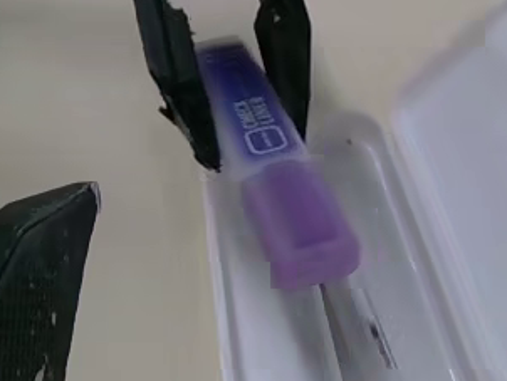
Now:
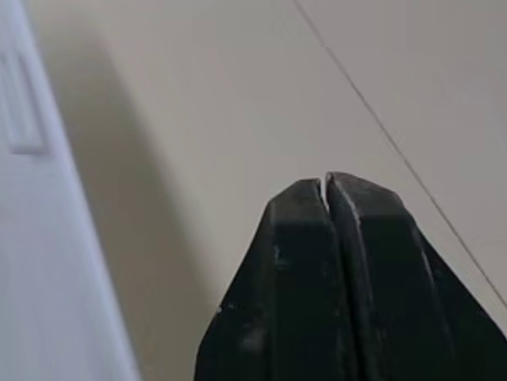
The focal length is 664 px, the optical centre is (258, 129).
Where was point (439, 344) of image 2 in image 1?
on the gripper
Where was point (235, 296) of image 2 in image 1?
on the gripper
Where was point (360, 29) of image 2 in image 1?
out of view
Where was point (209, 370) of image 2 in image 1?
on the gripper
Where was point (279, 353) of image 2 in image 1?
on the gripper
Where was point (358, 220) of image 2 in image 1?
on the gripper
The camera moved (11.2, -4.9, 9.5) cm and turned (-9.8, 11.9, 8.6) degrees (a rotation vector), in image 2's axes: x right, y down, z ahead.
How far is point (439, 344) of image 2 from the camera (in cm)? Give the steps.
Match in image 1: it moves with the camera, so can't triangulate
Estimated depth ~ 6.2 cm
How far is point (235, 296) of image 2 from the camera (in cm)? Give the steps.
Match in image 1: it moves with the camera, so can't triangulate
Estimated depth ~ 7.2 cm
